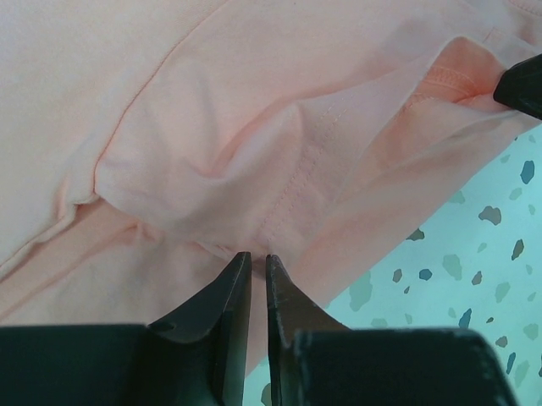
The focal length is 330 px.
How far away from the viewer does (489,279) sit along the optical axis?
223 mm

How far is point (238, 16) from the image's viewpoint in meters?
0.15

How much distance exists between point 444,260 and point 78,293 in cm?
20.7

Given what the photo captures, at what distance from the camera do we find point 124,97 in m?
0.13

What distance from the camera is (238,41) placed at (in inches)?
5.81

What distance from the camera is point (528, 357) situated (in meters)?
0.24

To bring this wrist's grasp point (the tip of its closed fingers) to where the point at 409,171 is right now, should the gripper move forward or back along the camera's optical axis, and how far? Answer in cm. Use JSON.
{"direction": "forward", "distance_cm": 3.4}

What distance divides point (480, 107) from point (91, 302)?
0.20 m

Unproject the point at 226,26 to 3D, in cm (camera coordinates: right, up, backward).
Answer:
(-2.2, 7.9, -14.5)

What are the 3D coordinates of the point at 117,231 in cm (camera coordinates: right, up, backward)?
(-7.3, -1.2, -15.1)

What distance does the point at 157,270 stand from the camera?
0.16 m

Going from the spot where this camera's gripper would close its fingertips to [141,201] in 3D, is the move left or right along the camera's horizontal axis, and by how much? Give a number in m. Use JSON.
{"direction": "left", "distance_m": 0.044}

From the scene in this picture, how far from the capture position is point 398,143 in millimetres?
159

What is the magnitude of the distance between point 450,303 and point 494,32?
0.547ft

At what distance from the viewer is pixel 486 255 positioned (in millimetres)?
219

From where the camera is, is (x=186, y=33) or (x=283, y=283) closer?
(x=283, y=283)

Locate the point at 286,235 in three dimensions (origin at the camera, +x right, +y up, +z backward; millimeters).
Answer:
(5, -14, -152)

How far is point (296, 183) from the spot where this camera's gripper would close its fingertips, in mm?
39

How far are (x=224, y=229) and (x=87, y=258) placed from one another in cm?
6.4

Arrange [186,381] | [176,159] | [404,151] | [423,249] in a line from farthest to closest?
[423,249] > [404,151] > [176,159] > [186,381]

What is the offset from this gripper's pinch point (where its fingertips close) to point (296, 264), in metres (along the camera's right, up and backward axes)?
(0.019, -0.006, -0.025)

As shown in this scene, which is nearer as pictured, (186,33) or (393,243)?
(186,33)

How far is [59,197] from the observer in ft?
0.43

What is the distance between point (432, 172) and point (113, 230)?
171 mm

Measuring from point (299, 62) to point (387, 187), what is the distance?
0.08m

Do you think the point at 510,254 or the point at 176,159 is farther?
the point at 510,254

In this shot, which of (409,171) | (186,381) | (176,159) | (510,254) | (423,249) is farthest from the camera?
(510,254)
